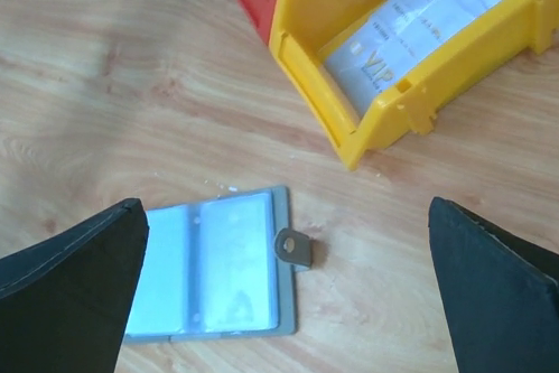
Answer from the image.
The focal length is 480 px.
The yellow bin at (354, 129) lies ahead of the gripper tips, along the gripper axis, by 0.123 m.
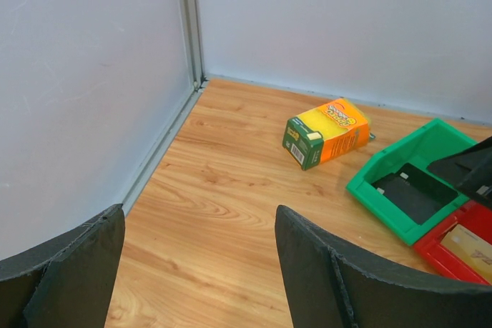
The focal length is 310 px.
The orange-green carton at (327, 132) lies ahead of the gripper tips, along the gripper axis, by 0.293 m.
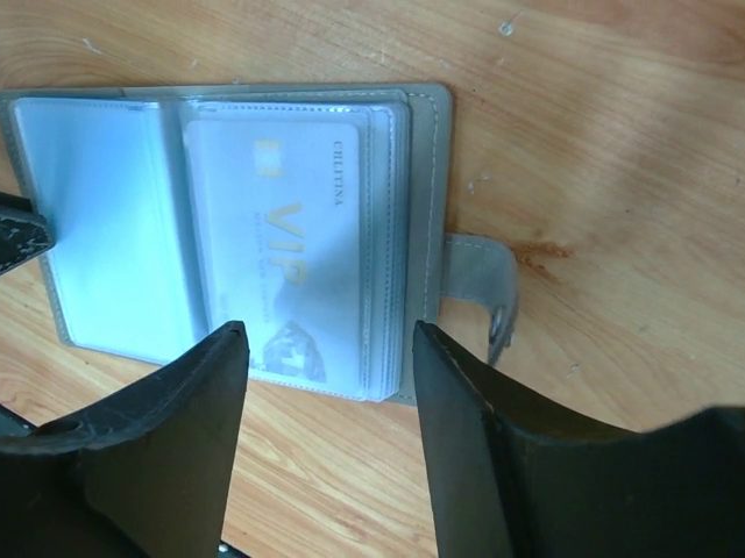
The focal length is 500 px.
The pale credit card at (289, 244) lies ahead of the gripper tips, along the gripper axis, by 0.025 m.
